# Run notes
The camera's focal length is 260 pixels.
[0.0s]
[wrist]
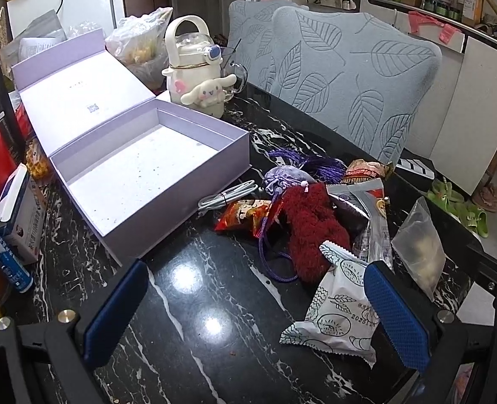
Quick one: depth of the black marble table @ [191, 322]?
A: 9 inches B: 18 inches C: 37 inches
A
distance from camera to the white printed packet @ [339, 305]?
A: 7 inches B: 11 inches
A
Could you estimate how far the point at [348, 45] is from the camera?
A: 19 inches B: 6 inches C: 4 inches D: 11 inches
A
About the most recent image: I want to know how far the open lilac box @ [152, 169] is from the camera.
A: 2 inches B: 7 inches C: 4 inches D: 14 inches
D
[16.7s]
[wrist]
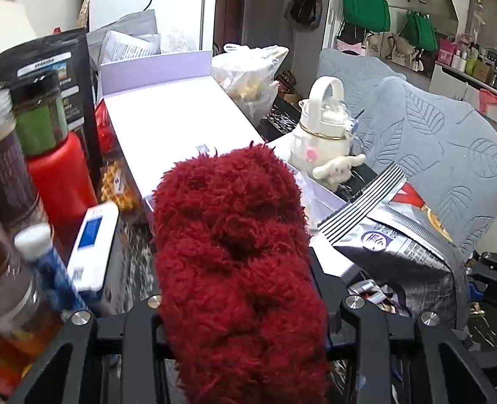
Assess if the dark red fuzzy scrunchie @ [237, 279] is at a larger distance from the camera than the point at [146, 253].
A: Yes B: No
B
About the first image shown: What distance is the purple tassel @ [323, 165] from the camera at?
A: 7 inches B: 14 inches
B
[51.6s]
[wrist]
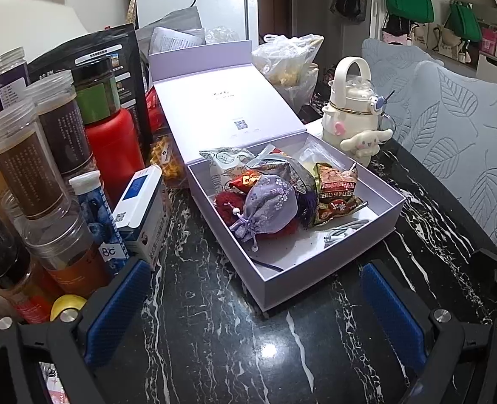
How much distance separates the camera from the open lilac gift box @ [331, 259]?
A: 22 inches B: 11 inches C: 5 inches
B
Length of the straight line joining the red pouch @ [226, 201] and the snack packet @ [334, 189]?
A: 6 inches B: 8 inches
A
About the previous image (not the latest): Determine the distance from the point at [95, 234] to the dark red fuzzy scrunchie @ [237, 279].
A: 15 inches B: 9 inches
B
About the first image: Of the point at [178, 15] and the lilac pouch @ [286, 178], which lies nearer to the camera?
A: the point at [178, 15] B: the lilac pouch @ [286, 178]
B
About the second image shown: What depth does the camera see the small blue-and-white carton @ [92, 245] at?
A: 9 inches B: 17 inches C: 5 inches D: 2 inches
A
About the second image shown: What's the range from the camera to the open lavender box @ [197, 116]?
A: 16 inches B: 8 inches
A
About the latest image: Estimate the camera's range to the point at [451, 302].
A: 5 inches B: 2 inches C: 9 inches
C
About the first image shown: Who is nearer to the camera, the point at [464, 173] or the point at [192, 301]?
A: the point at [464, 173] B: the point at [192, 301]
B
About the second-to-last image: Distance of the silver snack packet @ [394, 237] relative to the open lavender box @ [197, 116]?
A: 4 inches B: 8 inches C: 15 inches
C
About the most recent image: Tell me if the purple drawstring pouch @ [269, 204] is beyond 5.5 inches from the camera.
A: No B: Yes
B
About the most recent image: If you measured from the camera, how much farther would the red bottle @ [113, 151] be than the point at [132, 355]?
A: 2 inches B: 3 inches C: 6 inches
B
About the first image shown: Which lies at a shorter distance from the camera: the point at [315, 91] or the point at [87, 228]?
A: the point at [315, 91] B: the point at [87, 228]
B
